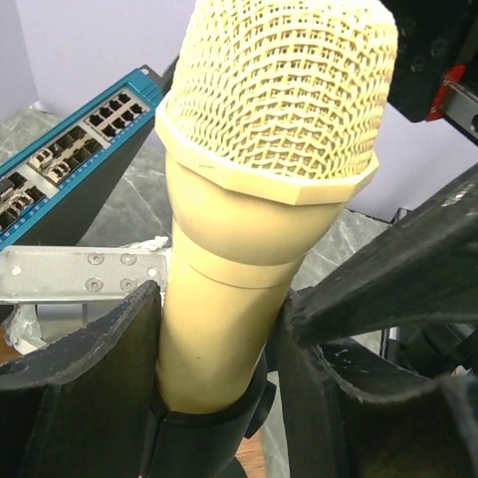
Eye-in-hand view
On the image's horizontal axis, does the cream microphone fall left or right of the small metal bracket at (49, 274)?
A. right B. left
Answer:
A
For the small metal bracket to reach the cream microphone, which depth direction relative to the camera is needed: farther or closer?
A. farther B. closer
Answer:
B
